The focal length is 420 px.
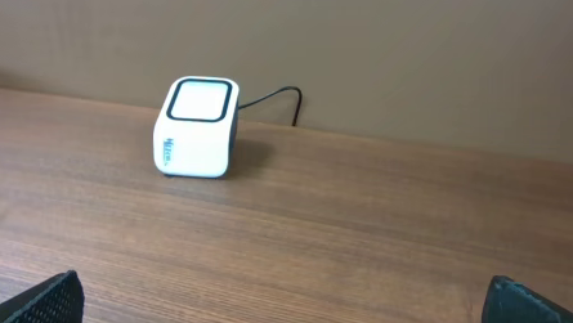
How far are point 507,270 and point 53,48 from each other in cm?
72.5

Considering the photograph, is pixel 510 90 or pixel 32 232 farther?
pixel 510 90

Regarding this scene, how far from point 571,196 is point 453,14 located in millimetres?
266

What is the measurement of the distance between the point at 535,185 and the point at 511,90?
0.130m

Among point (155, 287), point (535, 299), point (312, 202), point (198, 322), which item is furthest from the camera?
point (312, 202)

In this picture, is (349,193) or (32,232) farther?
(349,193)

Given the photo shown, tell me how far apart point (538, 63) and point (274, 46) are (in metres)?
0.353

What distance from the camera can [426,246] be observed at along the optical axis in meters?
0.410

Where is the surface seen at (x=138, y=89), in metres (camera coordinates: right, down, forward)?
(-0.246, -0.120, 0.686)

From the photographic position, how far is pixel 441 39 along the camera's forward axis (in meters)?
0.547

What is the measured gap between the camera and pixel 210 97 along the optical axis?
0.523 m

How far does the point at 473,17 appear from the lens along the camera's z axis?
52.6 cm

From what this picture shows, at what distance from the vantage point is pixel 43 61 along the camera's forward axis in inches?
27.65

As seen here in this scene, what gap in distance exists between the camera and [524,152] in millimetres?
594

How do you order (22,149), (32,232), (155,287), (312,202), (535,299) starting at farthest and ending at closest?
(22,149) → (312,202) → (32,232) → (155,287) → (535,299)

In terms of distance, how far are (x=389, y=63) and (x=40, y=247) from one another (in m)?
0.468

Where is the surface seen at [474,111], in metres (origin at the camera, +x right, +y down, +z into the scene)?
(0.263, -0.071, 0.582)

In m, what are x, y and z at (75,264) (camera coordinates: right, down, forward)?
(-0.183, 0.089, 0.363)

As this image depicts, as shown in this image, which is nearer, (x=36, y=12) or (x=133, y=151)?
(x=133, y=151)

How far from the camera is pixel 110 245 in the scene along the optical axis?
387mm

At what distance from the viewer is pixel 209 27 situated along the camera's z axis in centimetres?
61.0

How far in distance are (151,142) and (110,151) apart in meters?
0.055

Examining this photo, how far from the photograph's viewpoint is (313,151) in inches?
22.75
